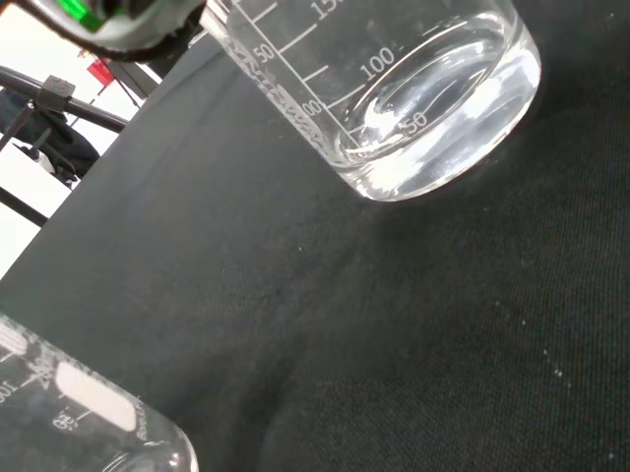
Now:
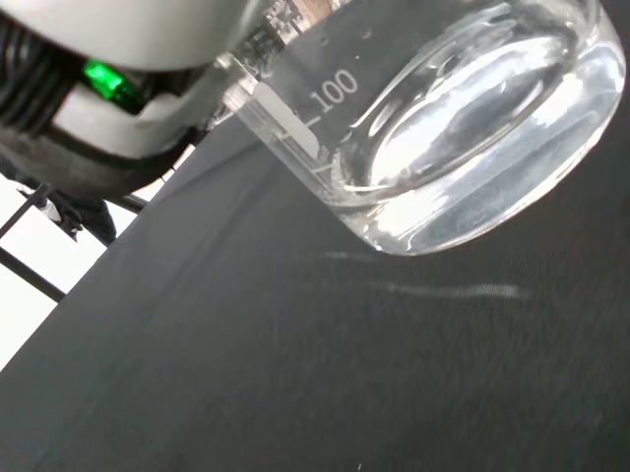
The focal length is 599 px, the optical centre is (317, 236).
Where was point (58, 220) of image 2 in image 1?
[52, 171]
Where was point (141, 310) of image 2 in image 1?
[118, 205]
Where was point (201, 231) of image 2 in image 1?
[172, 132]
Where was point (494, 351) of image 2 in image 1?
hidden
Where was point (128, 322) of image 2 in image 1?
[107, 216]
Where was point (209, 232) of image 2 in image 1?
[179, 131]
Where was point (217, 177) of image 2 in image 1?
[188, 86]
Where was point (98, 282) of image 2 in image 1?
[82, 194]
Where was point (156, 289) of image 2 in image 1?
[132, 186]
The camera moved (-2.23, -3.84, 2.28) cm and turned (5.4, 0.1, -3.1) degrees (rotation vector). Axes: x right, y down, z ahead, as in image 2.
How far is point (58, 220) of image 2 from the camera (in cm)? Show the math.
In image 1: (52, 171)
Lens distortion: small
With the camera's turn undone = (52, 171) rotated by (-5.4, -0.1, 3.1) degrees = (55, 214)
Parallax in y = 214 - 220 = -6 px, too small to triangulate
Estimated depth ~ 281.4 cm
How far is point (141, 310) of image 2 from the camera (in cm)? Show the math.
In image 1: (118, 205)
Lens distortion: small
With the camera's turn undone = (118, 205) rotated by (-5.4, -0.1, 3.1) degrees = (118, 251)
Parallax in y = 251 - 310 = -59 px
Pixels from centre = 251 - 236 = 15 px
Depth = (focal length * move down - pixels from centre * move ahead) / parallax = (599 * (-3.84) - 15 * 2.28) / (-59) = (-2300.16 - 34.2) / (-59) = -2334.36 / (-59) = 39.6 cm
